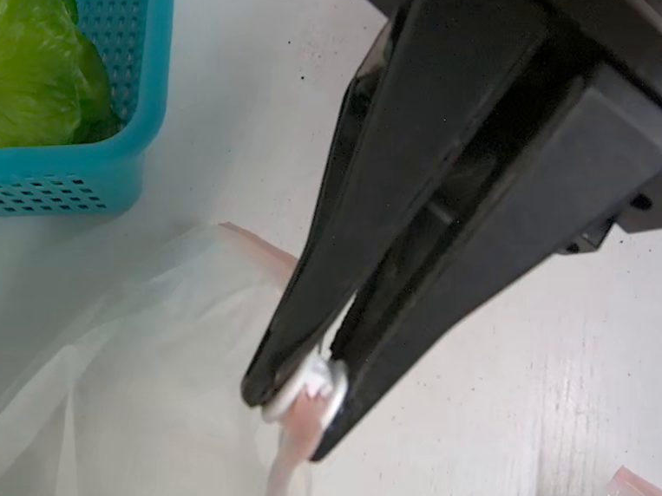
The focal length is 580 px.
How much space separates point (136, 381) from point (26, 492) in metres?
0.072

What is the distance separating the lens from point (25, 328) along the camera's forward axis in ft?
1.105

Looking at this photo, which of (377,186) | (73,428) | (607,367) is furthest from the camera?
(607,367)

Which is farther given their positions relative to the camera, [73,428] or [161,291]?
[161,291]

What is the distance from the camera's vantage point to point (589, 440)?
13.07 inches

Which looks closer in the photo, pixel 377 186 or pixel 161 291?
pixel 377 186

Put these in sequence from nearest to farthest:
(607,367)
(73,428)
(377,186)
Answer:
1. (377,186)
2. (73,428)
3. (607,367)

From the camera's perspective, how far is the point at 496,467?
32.2cm

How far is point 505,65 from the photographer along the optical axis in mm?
93

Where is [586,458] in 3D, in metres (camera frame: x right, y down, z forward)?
(0.140, 0.108, 0.328)

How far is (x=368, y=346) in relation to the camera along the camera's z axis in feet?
0.363

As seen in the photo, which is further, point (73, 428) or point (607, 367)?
point (607, 367)

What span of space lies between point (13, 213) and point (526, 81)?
1.115 feet

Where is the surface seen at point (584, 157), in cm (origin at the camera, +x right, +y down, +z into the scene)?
(4.1, -1.4, 9.5)

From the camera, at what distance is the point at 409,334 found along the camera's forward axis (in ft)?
0.348

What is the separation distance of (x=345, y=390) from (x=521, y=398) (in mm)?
259

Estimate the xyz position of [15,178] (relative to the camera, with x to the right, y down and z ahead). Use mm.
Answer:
(-142, -30, 260)

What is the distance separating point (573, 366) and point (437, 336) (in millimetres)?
277

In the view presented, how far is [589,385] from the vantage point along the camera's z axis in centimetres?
34.5

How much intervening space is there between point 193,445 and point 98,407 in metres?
0.056

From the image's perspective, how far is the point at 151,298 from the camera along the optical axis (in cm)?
34.9

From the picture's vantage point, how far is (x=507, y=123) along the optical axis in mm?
103

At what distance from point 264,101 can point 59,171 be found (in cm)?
18.3
